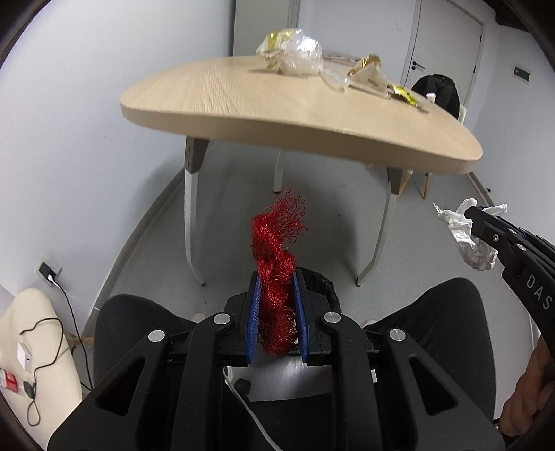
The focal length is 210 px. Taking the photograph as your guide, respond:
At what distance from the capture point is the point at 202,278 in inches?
30.93

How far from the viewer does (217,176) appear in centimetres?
125.6

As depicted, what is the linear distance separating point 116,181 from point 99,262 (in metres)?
0.345

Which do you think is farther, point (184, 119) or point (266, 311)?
point (184, 119)

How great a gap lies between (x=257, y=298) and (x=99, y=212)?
0.861 metres

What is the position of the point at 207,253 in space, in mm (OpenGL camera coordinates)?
(-300, -114, -903)

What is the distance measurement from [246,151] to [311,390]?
4.791ft

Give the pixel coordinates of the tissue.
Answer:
(465,236)

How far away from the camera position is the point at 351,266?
0.910 metres

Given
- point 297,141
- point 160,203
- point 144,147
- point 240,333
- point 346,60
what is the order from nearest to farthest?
point 240,333
point 297,141
point 144,147
point 160,203
point 346,60

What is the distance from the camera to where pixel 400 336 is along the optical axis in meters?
0.060

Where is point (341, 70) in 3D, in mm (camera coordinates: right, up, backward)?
(184, 439, -458)

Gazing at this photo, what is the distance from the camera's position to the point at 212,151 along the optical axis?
1.451 meters

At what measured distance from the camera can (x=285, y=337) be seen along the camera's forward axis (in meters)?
0.094

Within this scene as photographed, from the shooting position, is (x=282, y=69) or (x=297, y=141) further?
(x=282, y=69)

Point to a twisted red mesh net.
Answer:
(276, 250)

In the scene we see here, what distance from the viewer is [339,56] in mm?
1503

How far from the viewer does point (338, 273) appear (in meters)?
0.883

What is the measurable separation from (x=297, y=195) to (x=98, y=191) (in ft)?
3.255

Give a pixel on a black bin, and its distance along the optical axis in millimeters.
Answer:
[324, 288], 578 millimeters
